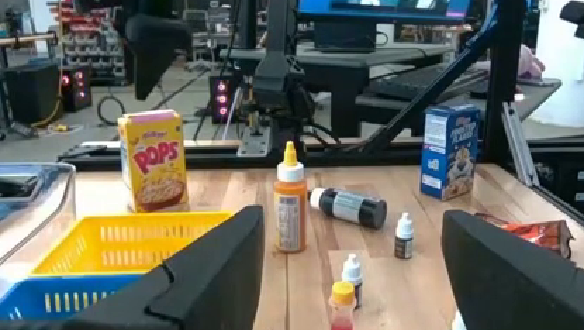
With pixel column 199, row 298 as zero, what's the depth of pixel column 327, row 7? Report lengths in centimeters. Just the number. 68.1
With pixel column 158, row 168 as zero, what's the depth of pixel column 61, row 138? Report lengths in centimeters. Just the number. 232.5
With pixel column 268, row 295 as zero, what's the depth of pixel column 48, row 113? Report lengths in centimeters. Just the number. 284.8
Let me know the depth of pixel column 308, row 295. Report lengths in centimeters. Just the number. 39.7
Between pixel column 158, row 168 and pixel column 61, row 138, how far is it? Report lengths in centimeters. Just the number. 265.2
